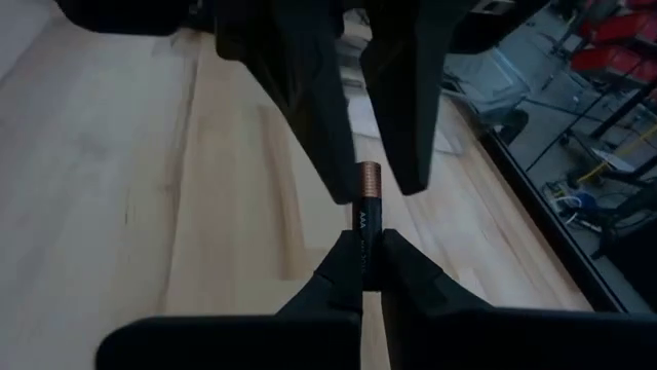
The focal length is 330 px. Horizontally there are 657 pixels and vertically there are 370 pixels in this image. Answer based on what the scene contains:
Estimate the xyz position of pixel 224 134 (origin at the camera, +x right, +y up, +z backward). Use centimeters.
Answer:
(-9.8, 4.8, -30.8)

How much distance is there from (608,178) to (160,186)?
9.985 ft

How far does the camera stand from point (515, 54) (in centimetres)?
403.0

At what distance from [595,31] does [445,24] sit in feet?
14.28

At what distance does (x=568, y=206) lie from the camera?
1997 mm

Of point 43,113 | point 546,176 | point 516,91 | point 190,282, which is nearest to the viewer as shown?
point 190,282

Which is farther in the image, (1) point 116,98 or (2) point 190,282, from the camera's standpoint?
(1) point 116,98

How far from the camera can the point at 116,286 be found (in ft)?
0.63

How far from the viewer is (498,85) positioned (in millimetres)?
436

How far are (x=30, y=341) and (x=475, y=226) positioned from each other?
0.35 meters

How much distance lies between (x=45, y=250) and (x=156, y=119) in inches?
5.40

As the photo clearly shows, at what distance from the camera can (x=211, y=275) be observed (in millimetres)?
217

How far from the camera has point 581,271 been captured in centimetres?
34.5

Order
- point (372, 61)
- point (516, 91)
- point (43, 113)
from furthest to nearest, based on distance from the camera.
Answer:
1. point (516, 91)
2. point (43, 113)
3. point (372, 61)

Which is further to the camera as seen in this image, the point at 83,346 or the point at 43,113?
the point at 43,113

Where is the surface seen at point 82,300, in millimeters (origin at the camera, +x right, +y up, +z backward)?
(-136, -63, -183)

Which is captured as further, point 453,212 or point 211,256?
point 453,212

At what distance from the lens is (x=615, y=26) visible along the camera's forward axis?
10.237 feet

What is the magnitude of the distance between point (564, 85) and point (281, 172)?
14.994ft

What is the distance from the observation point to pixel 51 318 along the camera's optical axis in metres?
0.17

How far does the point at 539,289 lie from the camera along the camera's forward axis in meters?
0.32

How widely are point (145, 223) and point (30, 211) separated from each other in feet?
0.21

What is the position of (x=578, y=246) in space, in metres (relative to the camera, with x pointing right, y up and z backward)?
(0.269, -0.065, -0.360)
